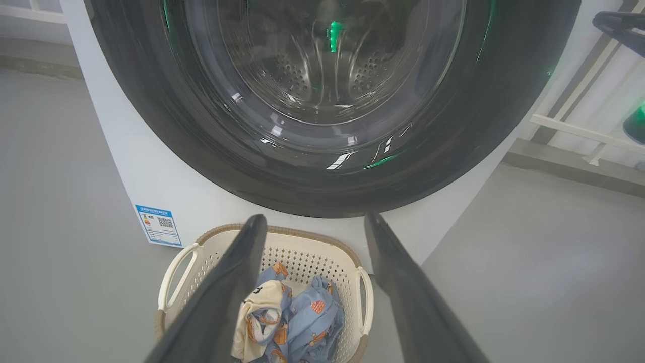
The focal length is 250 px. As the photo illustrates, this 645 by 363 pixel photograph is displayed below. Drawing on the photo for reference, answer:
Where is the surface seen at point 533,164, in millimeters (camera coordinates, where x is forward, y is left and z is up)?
(1196, -1043, 57)

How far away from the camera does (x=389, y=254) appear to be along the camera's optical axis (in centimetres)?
8.6

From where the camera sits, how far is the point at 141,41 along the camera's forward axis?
26.3cm

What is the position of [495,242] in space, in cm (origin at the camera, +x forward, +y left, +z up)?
(74.0, -52.4, -20.0)

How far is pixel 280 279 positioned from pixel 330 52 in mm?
383

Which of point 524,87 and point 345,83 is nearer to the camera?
point 524,87

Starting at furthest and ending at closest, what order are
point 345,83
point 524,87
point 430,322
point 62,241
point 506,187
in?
1. point 506,187
2. point 62,241
3. point 345,83
4. point 524,87
5. point 430,322

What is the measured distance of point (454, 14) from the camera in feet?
0.843

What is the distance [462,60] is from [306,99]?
200 millimetres

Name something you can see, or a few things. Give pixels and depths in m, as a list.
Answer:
- white railing [578, 130]: 1.135 m

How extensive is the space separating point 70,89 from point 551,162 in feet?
7.132

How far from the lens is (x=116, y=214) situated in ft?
1.885

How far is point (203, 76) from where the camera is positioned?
30.9 cm

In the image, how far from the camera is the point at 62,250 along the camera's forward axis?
0.481 meters

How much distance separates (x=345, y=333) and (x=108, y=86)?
49.9 cm

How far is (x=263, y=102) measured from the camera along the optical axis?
0.364 meters

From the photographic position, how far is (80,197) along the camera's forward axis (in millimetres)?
589

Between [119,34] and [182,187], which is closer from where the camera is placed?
[119,34]
